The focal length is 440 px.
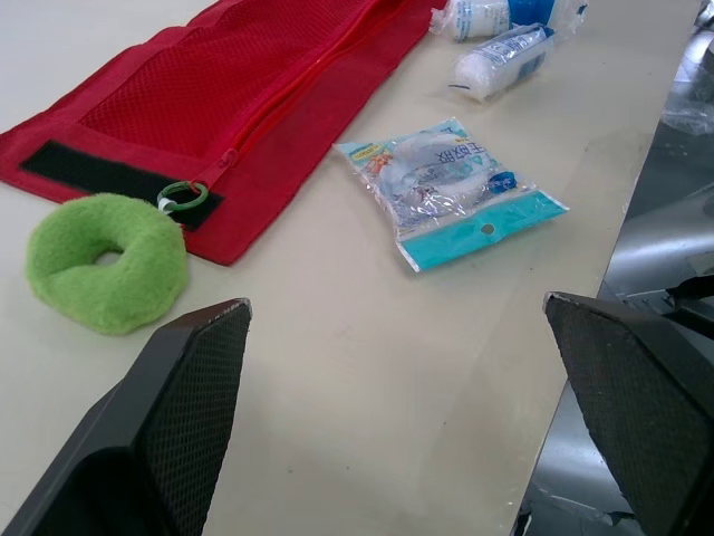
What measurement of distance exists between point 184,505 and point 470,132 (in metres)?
0.209

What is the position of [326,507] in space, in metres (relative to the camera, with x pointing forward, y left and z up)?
(0.111, 0.008, -0.061)

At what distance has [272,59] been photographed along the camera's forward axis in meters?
0.255

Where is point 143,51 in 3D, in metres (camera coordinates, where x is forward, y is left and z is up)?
(0.251, 0.125, 0.125)

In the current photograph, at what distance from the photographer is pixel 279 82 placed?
241 millimetres

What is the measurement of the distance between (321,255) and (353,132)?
3.26 inches

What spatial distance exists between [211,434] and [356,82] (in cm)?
22.5

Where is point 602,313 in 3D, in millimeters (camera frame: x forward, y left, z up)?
(79, -44, -8)

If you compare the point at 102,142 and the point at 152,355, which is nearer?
the point at 152,355

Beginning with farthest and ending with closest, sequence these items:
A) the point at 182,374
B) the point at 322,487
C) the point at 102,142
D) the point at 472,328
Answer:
1. the point at 102,142
2. the point at 472,328
3. the point at 322,487
4. the point at 182,374

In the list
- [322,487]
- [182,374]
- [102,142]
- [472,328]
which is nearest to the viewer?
[182,374]

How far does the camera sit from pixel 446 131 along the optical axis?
0.224 m

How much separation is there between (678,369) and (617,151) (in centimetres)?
19.3

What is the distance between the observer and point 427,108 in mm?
237

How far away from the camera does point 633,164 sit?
212 millimetres

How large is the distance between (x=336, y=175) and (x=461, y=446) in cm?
12.6

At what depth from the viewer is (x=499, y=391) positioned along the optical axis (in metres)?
0.137

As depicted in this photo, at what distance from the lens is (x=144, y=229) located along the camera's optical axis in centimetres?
15.3

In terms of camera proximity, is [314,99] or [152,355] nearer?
[152,355]

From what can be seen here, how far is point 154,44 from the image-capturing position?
0.857 feet

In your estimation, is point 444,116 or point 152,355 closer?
point 152,355

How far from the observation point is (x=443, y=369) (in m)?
0.141

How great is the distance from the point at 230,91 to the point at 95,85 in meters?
0.075
